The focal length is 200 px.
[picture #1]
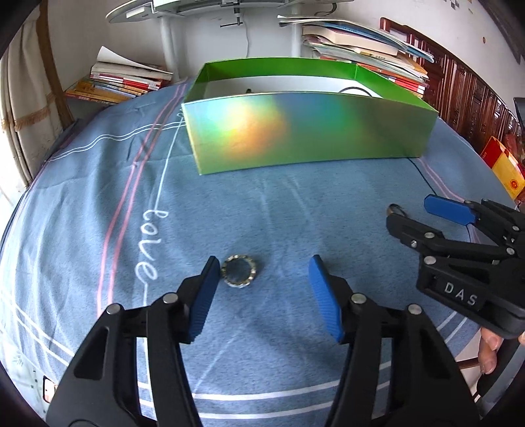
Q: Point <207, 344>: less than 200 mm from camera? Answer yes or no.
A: yes
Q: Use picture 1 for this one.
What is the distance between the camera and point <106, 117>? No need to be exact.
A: 337 mm
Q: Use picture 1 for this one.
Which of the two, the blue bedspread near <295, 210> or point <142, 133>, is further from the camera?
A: point <142, 133>
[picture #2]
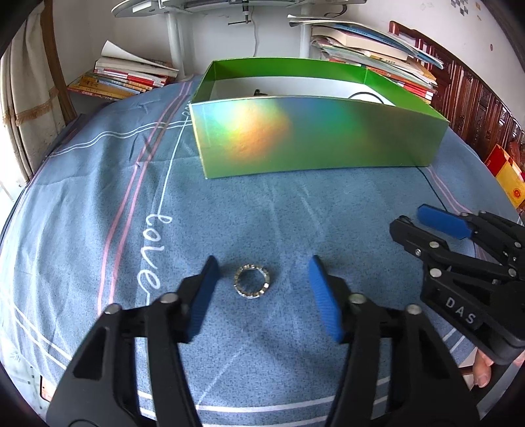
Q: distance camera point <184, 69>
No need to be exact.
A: 441 mm
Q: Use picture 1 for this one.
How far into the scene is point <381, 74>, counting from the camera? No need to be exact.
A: 338 mm
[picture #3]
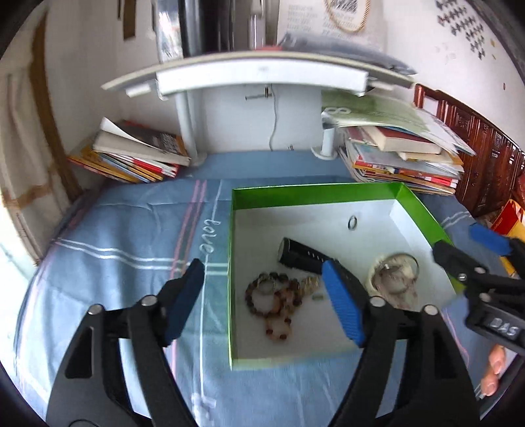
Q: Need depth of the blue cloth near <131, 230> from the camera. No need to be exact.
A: 302 mm
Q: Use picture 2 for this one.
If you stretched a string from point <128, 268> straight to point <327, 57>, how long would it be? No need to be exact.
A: 537 mm
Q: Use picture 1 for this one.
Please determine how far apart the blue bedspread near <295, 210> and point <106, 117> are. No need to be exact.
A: 488 mm
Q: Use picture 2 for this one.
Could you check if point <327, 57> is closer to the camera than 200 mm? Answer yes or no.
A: no
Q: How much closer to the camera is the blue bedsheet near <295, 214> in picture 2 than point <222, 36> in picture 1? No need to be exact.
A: 264 mm
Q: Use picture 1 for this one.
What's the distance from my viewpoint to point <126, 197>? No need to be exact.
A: 171 mm
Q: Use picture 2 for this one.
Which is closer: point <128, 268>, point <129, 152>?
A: point <128, 268>
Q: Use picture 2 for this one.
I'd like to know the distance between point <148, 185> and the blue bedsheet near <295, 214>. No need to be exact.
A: 143 mm
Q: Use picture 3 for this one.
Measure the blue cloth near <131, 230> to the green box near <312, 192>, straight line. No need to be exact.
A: 307 mm
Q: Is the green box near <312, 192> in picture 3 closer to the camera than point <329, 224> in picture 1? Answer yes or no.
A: no
